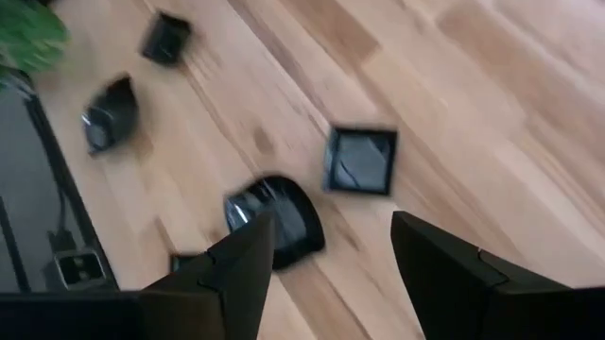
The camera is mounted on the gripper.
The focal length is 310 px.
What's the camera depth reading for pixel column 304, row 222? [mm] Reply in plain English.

The camera sees pixel column 304, row 222 at a depth of 275 mm.

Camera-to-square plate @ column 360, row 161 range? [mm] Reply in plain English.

In camera coordinates, the square plate @ column 360, row 161 has a depth of 275 mm.

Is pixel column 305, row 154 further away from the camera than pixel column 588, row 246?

yes

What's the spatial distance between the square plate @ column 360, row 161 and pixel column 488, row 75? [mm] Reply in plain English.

Going straight from the square plate @ column 360, row 161 to pixel column 488, row 75 covers 131 mm.

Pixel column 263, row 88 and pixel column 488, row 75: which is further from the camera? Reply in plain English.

Of pixel column 263, row 88 and pixel column 488, row 75, the one with the larger depth is pixel column 263, row 88.

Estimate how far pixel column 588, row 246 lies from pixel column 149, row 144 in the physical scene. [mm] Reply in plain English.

The 3D distance between pixel column 149, row 144 and pixel column 588, row 246 comes to 441 mm.

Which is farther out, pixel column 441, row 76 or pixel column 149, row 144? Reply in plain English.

In this photo, of pixel column 441, row 76 and pixel column 149, row 144, the more distant one is pixel column 149, row 144.

